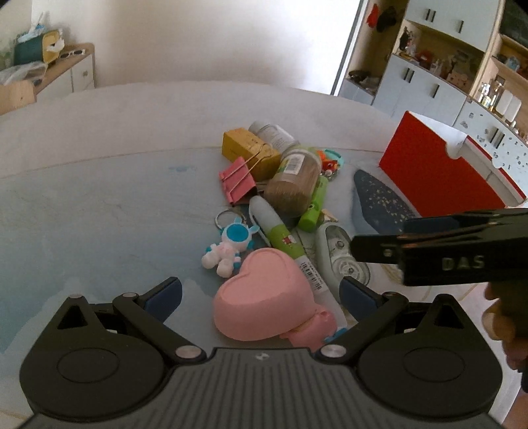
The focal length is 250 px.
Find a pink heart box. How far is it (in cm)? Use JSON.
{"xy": [264, 294], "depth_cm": 12.6}
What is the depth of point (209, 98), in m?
0.400
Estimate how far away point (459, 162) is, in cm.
22.6
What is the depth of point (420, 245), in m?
0.101
